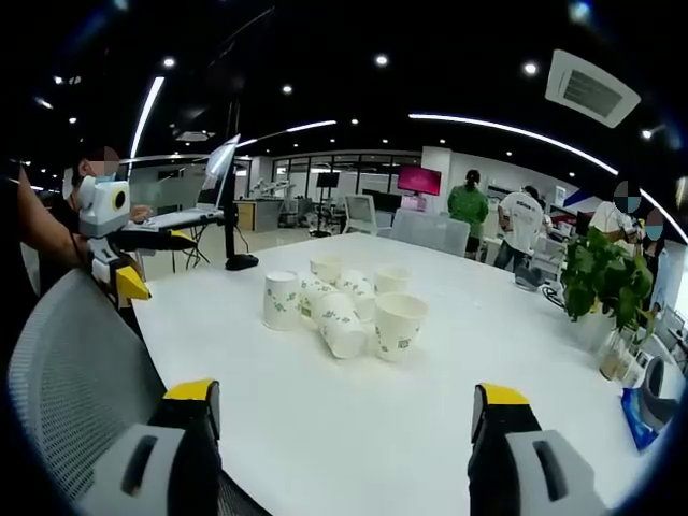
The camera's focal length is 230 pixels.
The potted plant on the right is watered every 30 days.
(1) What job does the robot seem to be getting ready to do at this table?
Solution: Picking up or sorting paper cups
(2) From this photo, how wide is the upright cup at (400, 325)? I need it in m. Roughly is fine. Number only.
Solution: 0.06
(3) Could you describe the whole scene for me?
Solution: A group of white paper cups with a small green print sits on a large white table, some standing and some lying on their sides, with yellow-tipped gripper fingers in the foreground. A leafy green plant stands on the right, and a monitor and another yellow-tipped gripper are on the left. Behind the table is an open office with a dark ceiling, strip lights, a pink screen and several people.
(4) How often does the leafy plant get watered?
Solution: Every 30 days
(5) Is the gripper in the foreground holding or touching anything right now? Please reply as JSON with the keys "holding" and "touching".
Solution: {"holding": null, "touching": null}
